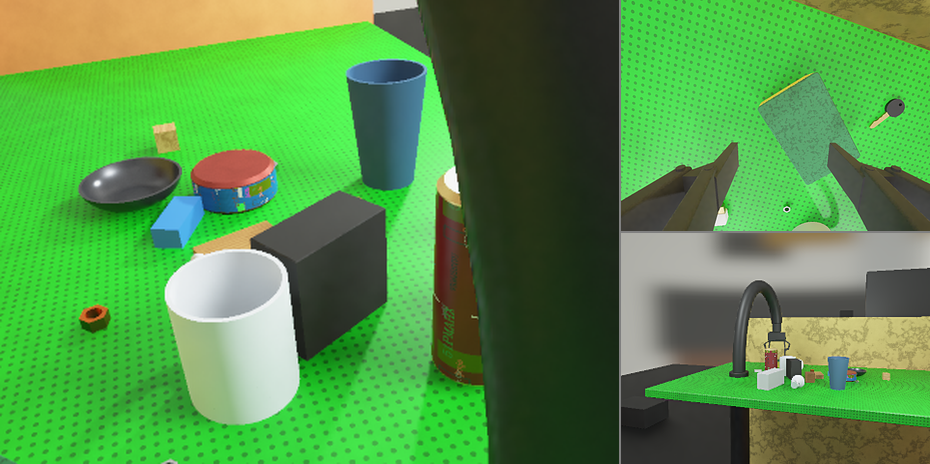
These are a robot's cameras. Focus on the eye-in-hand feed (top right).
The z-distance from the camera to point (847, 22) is 15 centimeters.
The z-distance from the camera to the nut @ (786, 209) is 20 centimeters.
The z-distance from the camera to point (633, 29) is 14 centimeters.
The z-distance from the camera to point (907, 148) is 19 centimeters.
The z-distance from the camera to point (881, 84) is 17 centimeters.
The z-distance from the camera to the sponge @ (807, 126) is 13 centimeters.
